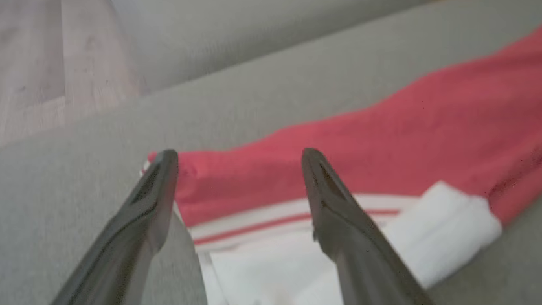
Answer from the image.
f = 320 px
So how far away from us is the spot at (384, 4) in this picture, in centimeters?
Roughly 57.4 cm from the viewpoint.

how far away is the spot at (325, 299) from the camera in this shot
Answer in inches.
Approximately 5.8 in.

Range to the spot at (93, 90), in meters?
Roughly 0.983 m from the viewpoint.

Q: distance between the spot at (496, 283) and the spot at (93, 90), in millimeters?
The distance is about 1108 mm.

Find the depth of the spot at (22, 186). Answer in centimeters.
Looks like 23.8 cm.

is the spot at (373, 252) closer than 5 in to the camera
Yes.

